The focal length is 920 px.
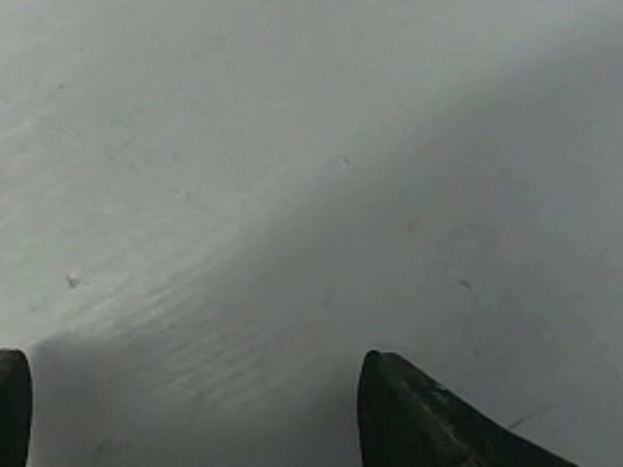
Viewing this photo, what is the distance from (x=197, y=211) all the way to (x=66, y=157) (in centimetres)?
2.5

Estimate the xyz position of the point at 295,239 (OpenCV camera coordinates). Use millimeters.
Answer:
(-3, 1, 154)

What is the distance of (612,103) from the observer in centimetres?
15.7

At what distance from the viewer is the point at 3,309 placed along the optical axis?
15.2 centimetres

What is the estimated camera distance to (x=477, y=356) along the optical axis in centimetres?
15.2

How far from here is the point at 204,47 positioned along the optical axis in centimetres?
15.7

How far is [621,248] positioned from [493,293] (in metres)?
0.02

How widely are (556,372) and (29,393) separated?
8.4 cm

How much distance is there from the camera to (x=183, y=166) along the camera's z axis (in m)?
0.15

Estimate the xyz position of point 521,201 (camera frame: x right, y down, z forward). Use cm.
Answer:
(3.4, -0.5, 15.5)

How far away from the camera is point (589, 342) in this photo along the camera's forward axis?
0.15m

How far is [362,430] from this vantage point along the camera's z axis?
0.479ft

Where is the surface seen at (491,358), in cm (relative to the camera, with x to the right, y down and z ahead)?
(2.8, 2.0, 15.2)

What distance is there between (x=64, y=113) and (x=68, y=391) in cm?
4.8

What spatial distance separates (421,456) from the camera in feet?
0.35

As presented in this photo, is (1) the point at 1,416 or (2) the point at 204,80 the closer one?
(1) the point at 1,416

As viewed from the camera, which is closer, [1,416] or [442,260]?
[1,416]

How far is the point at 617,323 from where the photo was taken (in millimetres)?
153

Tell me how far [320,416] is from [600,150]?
2.47 inches

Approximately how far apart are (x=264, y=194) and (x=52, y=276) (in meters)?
0.04
